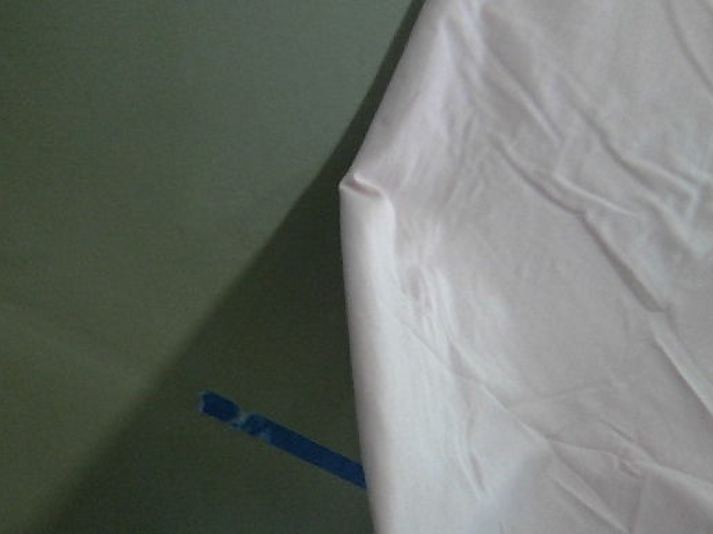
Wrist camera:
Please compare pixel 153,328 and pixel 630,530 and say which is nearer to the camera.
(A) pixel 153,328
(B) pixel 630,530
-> A
